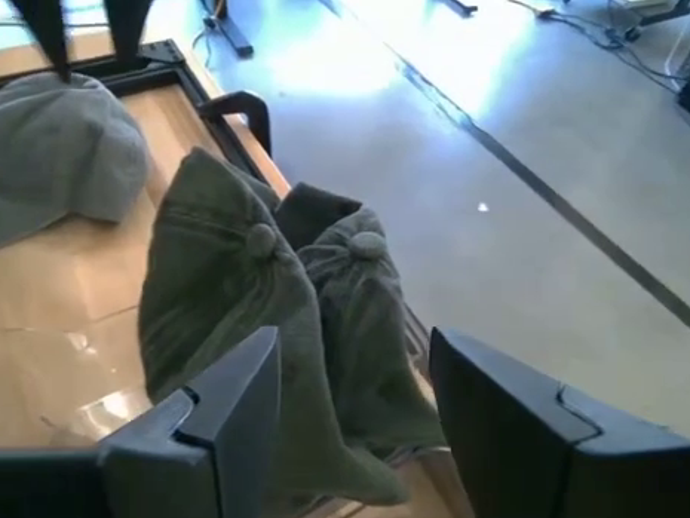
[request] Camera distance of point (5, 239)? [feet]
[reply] 1.4
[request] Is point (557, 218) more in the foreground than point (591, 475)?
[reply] No.
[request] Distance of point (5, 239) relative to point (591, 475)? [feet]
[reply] 1.7
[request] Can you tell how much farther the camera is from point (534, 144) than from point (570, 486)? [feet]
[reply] 6.3
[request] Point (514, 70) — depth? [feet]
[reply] 7.8
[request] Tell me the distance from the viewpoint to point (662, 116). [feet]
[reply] 7.3
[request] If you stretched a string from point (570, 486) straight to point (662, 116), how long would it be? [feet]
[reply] 8.7
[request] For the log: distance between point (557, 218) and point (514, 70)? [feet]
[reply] 3.2
